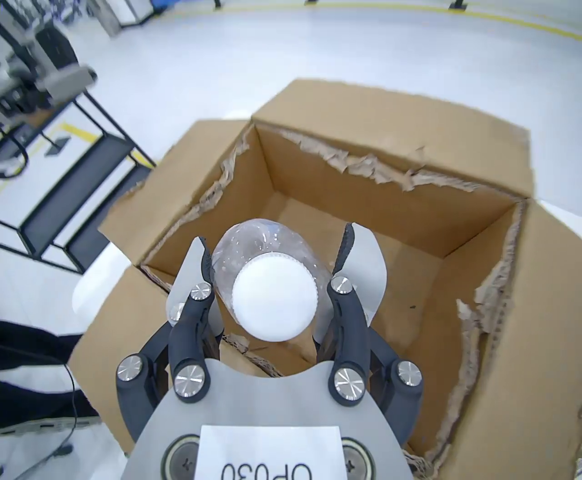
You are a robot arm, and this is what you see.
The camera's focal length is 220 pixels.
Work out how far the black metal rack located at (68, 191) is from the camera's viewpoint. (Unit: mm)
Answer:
1065 mm
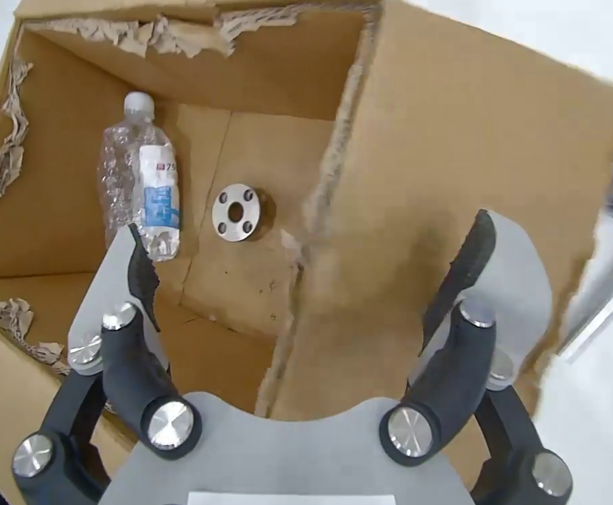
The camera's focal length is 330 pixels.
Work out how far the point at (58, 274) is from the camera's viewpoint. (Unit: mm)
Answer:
353 mm
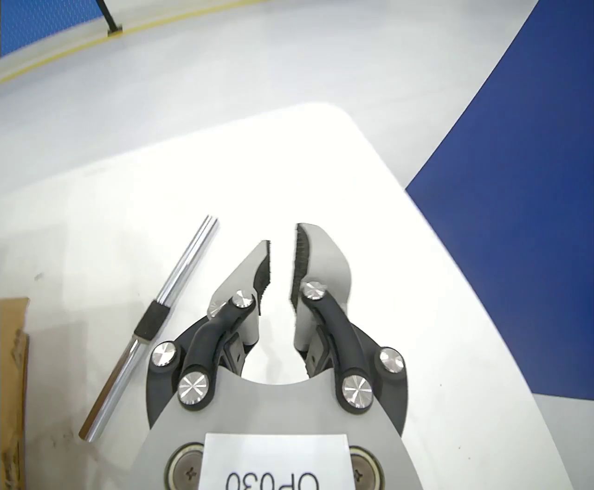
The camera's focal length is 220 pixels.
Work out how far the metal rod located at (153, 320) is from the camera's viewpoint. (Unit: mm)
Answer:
209 mm
